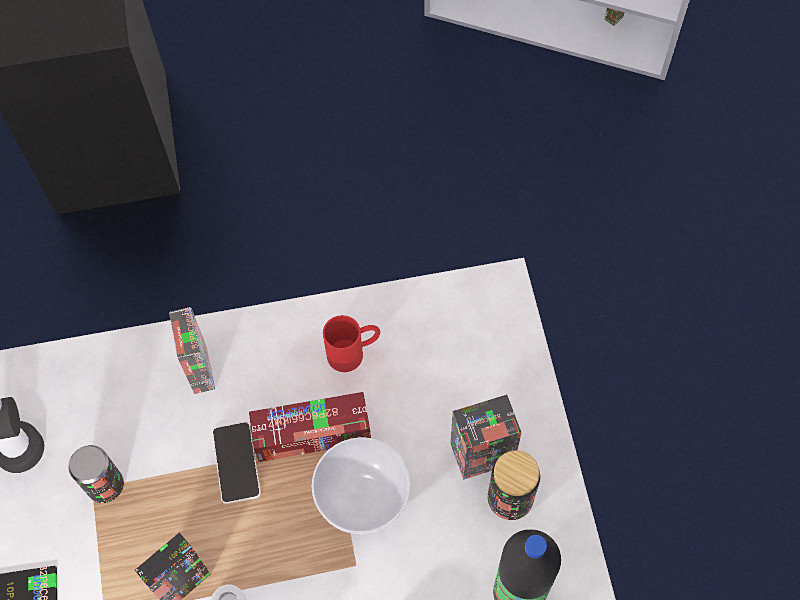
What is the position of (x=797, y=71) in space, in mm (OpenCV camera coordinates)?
(1172, -674, 3498)

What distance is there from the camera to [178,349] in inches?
78.13

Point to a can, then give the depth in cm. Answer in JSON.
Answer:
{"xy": [96, 474], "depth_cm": 193.8}

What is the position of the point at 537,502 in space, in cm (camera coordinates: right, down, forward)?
(23.6, 34.7, 203.2)

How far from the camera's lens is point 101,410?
211.7cm

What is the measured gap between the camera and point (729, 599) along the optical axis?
2831 millimetres

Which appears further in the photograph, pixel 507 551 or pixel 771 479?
pixel 771 479

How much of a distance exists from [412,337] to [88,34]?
117.4cm

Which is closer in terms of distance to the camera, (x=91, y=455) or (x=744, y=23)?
(x=91, y=455)

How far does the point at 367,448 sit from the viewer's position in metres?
2.036

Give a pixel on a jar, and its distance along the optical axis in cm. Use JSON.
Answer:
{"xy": [513, 485], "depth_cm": 189.0}

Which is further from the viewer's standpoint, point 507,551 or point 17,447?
point 17,447

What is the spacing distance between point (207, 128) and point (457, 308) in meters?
1.502

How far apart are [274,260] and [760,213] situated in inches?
53.18

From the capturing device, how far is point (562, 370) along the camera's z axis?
10.151 feet

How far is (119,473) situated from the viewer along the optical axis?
6.655ft

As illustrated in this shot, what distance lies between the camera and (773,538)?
289.3cm

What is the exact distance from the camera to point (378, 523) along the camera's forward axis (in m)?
1.998

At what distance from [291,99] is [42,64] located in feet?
2.933
